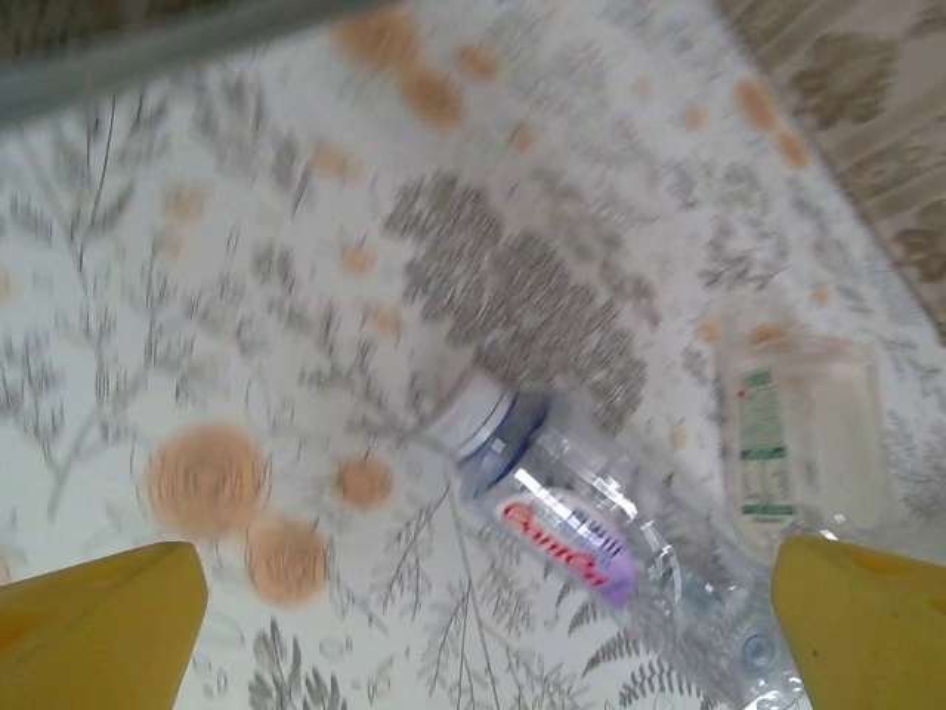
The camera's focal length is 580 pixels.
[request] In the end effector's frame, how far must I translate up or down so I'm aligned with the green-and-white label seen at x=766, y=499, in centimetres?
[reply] You'd move 10.5 cm down.
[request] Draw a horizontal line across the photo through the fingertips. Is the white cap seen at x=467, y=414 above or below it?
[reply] The white cap seen at x=467, y=414 appears above the fingertips in the photo.
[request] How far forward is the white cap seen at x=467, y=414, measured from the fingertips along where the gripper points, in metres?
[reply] Roughly 0.108 m.
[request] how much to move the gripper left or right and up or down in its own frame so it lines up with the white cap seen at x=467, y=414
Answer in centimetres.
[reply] The gripper should go 0.6 cm to the left and 3.8 cm down.
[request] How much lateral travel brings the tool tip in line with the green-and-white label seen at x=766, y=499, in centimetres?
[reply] Probably 13.2 cm to the right.
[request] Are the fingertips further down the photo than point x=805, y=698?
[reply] Nope.
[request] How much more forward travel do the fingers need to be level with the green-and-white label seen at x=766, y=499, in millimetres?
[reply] About 143 mm.
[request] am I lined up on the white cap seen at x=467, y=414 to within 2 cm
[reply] Nope.
